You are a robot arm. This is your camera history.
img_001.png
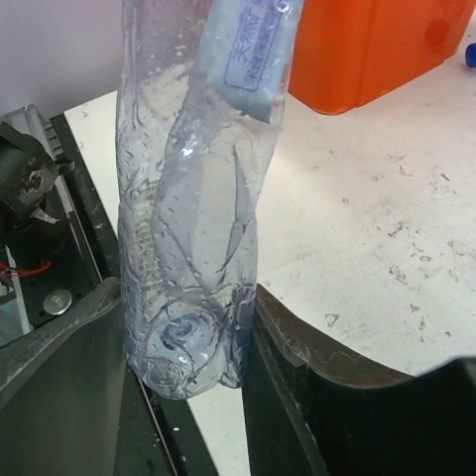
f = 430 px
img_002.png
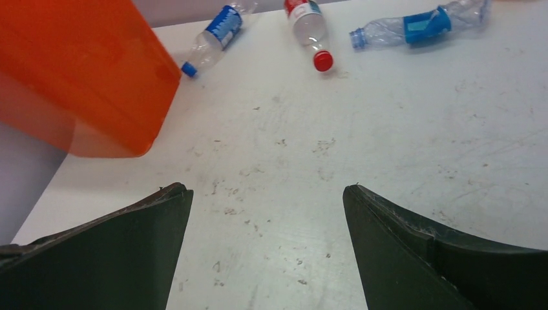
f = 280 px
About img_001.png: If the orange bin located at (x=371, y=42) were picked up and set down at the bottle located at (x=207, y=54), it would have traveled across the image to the left.
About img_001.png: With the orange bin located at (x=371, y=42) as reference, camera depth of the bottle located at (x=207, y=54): closer.
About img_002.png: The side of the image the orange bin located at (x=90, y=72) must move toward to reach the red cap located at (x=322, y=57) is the right.
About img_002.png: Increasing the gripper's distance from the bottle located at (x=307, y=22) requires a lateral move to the left.
